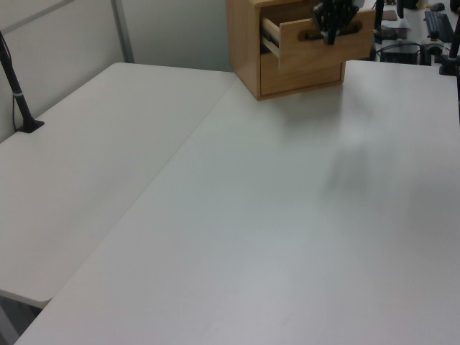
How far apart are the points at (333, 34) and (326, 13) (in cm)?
6.4
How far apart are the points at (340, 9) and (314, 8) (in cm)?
6.7
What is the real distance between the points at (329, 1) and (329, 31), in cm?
7.9
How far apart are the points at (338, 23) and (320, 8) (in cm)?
7.0
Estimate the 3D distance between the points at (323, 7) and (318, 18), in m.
0.028
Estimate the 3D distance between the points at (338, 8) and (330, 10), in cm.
2.2
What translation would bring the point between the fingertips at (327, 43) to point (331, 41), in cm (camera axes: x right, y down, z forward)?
0.9, -0.3, -1.0
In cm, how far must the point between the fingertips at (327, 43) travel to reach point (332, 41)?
1.6
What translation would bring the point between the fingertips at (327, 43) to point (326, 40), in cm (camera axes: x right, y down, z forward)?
-0.5, -0.3, -1.6
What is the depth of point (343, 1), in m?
1.082
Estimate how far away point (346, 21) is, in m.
1.119
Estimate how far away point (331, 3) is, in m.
1.072
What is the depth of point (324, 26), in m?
1.105
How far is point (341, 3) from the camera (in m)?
1.083
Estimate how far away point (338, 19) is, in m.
1.101
